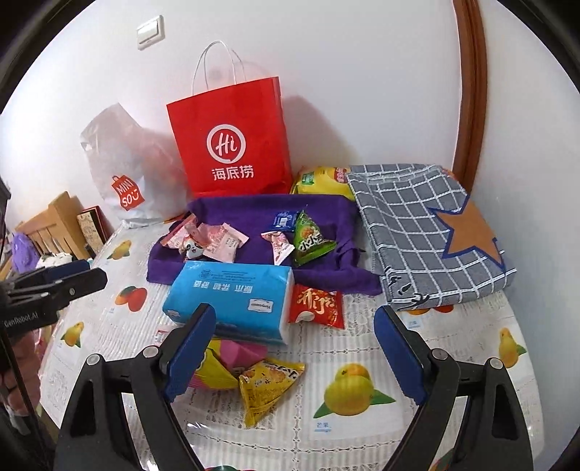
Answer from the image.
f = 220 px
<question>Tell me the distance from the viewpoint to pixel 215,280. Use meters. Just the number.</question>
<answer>0.258</answer>
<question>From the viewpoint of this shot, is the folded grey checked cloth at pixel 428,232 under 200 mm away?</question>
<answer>No.</answer>
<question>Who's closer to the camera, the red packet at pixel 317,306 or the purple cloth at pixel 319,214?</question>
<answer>red packet</answer>
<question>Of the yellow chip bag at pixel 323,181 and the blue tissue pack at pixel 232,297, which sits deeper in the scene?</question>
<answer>yellow chip bag</answer>
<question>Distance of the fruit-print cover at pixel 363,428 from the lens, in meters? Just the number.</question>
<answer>0.163</answer>
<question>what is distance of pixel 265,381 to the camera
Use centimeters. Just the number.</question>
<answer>18.1</answer>
